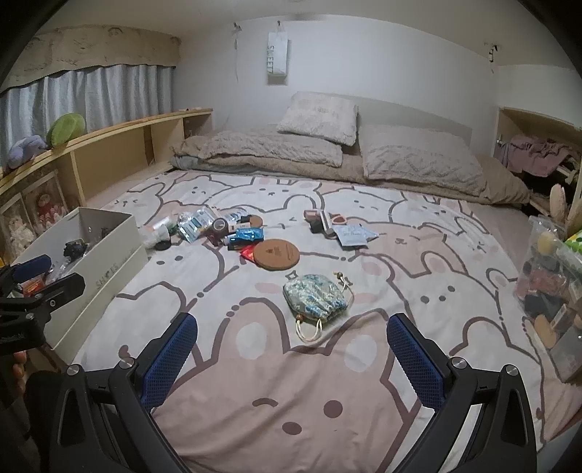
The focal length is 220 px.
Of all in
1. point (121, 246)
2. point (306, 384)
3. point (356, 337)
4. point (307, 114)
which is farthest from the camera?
point (307, 114)

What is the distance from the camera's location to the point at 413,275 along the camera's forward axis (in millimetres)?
426

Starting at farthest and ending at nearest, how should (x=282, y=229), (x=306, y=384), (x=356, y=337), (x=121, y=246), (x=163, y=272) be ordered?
(x=282, y=229) → (x=163, y=272) → (x=121, y=246) → (x=356, y=337) → (x=306, y=384)

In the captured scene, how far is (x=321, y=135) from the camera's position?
0.983m

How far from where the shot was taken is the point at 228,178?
34.99 inches

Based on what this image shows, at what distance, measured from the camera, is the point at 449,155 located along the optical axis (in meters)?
0.837

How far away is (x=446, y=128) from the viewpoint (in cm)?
101.2

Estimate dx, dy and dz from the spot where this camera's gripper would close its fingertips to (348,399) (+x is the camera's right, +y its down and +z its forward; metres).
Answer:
(0.067, 0.145, 0.097)

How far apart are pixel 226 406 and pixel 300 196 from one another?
65.9 cm

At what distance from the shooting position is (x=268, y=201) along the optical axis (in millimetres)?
715

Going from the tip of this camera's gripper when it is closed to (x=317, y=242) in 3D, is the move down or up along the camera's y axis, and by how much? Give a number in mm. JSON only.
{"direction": "up", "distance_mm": 55}

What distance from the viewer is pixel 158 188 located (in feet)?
2.554

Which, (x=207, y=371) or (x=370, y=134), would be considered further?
(x=370, y=134)

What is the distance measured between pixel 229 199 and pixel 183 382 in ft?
2.008

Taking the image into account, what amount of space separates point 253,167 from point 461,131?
1.317 m

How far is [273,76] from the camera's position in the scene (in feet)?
3.445

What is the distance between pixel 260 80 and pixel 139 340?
142.2cm

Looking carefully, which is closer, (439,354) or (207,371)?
(439,354)

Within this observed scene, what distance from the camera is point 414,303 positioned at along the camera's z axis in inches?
14.14

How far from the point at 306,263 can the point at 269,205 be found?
0.311 metres

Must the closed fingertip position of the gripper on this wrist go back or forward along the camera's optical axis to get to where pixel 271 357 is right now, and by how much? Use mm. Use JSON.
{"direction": "forward", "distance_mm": 149}

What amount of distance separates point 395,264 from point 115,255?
22.78 inches

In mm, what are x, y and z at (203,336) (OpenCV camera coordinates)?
(-134, 128, 300)

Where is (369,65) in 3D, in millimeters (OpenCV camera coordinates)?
(437, -1061, 906)

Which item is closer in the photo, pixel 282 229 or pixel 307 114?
pixel 282 229

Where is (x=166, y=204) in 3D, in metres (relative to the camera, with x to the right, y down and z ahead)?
(-0.440, -0.161, 0.684)

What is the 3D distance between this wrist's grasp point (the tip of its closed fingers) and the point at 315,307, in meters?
0.207
